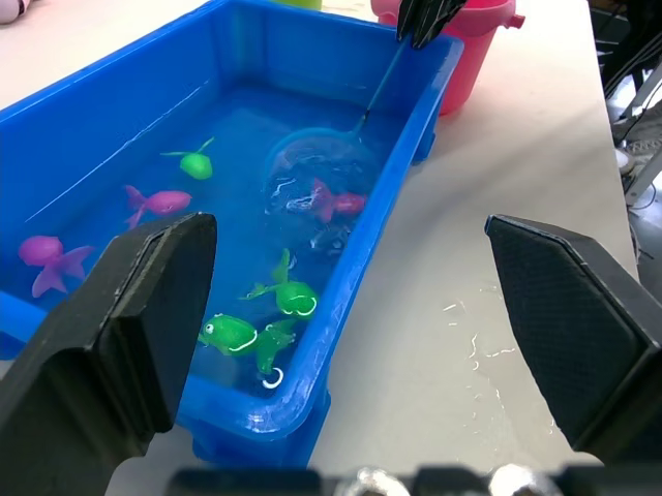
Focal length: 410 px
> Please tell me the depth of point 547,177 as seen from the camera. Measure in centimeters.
30.5cm
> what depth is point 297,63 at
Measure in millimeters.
316mm
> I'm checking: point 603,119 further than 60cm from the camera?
No
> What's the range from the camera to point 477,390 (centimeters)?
18.4cm
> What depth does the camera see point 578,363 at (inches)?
2.6in
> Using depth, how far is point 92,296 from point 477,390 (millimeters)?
171mm
